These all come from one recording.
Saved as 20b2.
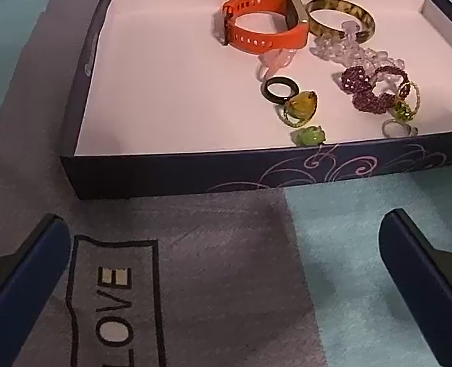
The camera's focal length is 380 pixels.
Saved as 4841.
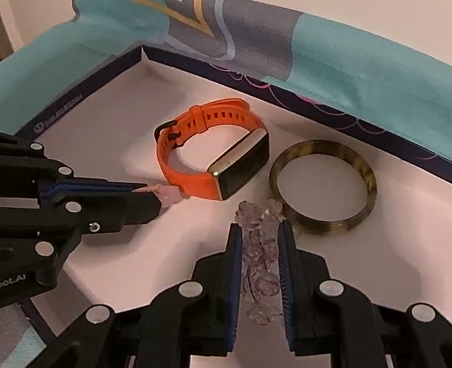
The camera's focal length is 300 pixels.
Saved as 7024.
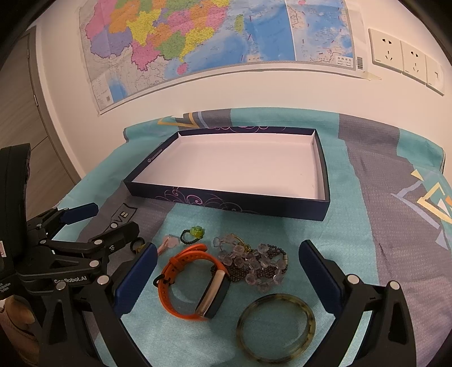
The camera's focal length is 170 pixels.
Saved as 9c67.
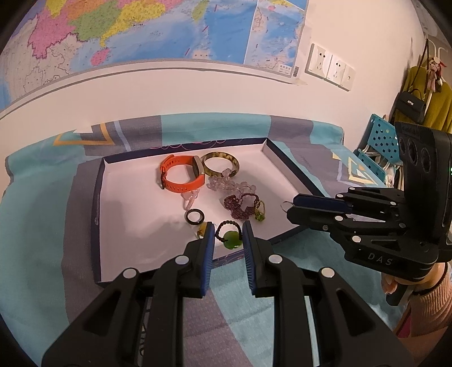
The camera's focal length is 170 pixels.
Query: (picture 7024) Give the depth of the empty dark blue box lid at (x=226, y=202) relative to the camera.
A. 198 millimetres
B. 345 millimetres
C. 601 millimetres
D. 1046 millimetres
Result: A
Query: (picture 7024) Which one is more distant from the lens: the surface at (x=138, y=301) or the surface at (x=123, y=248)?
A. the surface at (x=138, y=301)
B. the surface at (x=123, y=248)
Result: B
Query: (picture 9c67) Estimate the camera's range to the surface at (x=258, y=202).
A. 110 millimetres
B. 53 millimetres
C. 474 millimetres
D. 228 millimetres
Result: D
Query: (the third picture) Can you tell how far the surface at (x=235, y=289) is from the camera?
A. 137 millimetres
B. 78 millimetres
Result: A
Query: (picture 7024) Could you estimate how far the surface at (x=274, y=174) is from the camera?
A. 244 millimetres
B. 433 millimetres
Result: A
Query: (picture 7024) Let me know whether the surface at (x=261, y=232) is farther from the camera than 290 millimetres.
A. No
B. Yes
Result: A
